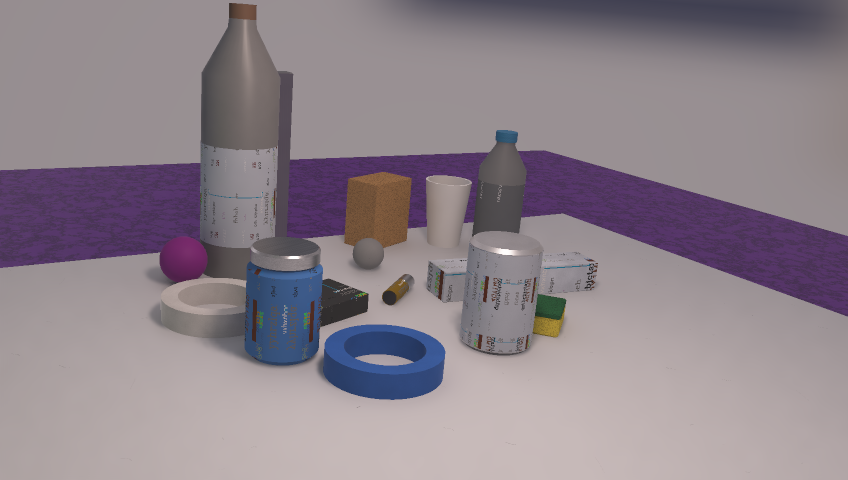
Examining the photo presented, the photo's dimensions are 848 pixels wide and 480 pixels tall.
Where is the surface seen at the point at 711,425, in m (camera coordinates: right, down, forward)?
(0.249, 0.161, 0.711)

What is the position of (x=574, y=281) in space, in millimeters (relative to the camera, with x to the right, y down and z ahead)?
(187, 52, 1019)

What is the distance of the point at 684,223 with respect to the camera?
502.4 centimetres

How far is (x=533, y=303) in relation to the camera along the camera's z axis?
0.81 m

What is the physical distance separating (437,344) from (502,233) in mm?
144

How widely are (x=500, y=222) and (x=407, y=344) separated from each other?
1.261ft

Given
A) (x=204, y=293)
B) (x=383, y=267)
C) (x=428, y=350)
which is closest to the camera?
(x=428, y=350)

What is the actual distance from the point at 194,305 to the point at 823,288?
378.9 centimetres

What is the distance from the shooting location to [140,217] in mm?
4135

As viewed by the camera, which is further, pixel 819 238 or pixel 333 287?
pixel 819 238

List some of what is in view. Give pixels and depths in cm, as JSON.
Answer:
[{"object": "can", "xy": [500, 292], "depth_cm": 79.4}]

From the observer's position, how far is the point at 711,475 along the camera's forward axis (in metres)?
0.63

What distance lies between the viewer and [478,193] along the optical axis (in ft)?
3.74

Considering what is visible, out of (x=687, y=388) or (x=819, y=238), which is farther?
(x=819, y=238)

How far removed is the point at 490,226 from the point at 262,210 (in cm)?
33.3

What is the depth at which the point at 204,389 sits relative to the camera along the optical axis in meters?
0.69

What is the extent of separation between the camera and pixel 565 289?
101.7 cm

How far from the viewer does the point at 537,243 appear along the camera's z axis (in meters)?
0.81
